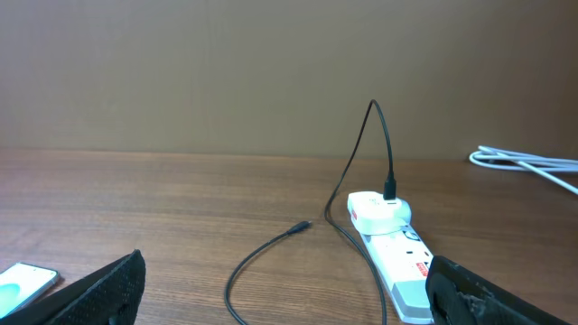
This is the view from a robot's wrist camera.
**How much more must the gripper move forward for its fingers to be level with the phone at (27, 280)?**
Looks like 0.171 m.

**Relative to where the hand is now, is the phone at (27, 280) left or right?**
Left, no doubt.

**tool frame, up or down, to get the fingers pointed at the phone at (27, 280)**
You'd move down.

